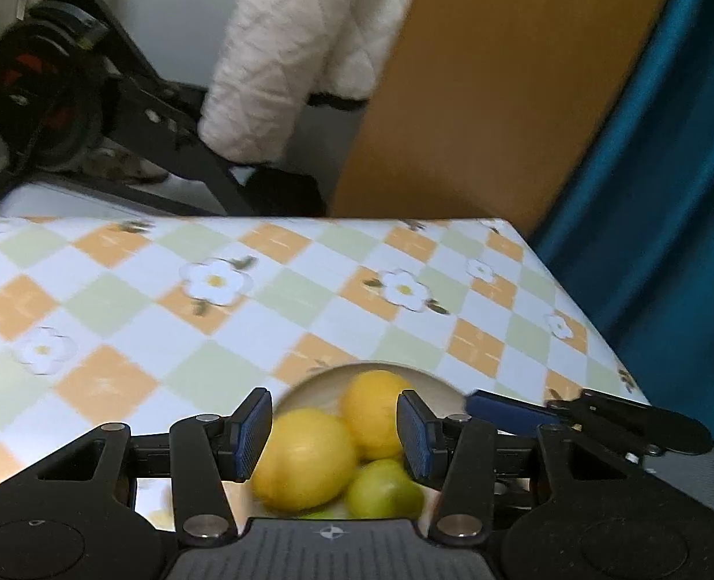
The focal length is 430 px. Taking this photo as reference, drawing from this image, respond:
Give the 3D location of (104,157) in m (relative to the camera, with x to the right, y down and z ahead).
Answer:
(-0.744, -0.399, 1.080)

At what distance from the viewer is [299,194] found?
1.240m

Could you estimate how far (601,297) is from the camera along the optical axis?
59.4 centimetres

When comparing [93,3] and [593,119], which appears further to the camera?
[93,3]

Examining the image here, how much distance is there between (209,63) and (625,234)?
1131 millimetres

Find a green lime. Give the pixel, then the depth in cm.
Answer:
[383, 495], 22.1 cm

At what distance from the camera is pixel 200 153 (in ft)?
3.099

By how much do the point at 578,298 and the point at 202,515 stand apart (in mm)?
681

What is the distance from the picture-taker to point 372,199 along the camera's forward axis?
652mm

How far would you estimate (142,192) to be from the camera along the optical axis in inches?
45.55

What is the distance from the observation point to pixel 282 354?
323 mm

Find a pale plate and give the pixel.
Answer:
(304, 391)

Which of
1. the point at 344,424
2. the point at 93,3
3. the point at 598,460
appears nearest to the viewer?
the point at 598,460

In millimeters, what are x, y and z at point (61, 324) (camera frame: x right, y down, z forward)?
(-219, 25, 267)

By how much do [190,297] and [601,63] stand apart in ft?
1.902

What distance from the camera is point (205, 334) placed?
312 mm

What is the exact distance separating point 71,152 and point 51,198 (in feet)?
0.557

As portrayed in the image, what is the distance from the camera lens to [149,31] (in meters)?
0.993

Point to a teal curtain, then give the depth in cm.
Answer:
(688, 166), 44.5 cm

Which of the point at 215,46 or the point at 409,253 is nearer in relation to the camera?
the point at 409,253
